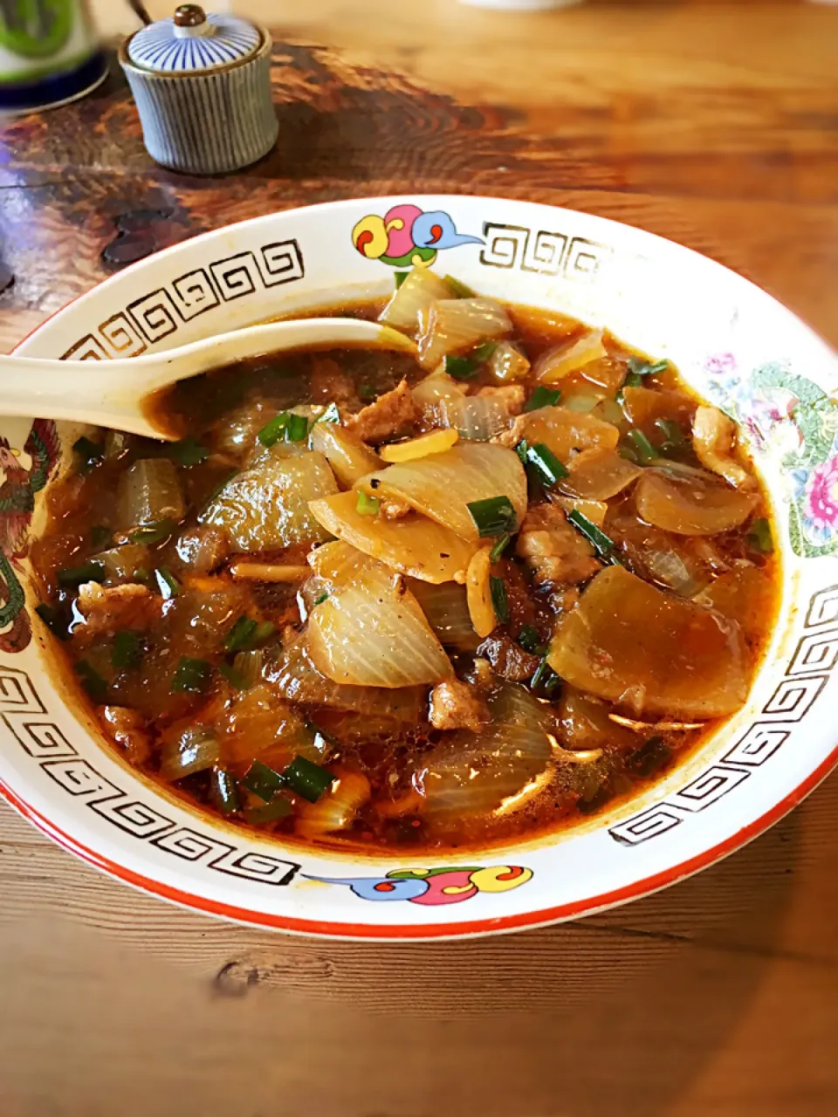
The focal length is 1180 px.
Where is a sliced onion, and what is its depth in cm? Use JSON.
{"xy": [650, 651], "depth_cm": 29.7}
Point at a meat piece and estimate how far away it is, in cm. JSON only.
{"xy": [118, 607], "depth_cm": 31.5}
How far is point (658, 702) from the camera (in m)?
0.293
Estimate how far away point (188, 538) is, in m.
0.335
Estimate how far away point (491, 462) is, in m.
0.331
